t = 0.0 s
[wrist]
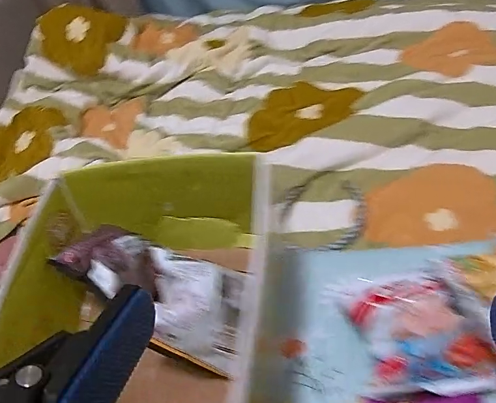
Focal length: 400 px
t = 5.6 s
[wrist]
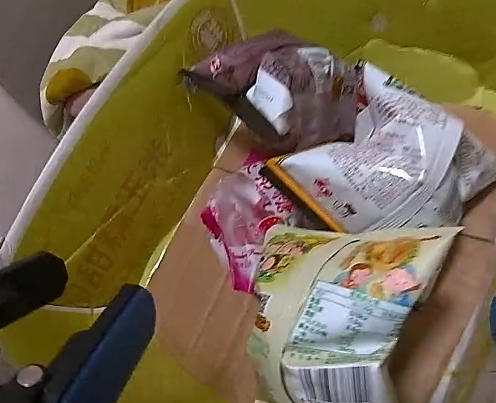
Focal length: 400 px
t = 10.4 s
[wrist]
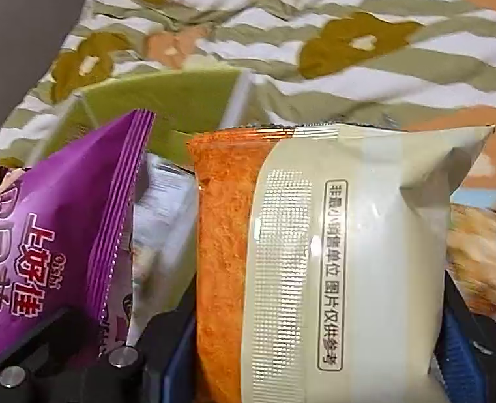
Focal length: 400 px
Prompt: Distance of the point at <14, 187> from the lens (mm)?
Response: Approximately 150 millimetres

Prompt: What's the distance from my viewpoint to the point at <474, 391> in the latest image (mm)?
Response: Approximately 63 millimetres

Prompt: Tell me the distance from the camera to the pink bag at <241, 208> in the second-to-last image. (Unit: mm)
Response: Approximately 241 millimetres

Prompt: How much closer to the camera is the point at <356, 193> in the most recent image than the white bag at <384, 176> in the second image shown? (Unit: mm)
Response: 90 millimetres

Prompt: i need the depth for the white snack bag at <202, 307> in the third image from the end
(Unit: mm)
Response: Approximately 319 millimetres

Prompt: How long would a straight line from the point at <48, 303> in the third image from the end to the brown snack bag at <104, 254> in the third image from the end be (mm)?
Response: Approximately 100 millimetres

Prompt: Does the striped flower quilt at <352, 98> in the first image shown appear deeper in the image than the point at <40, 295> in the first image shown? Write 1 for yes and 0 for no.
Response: 1

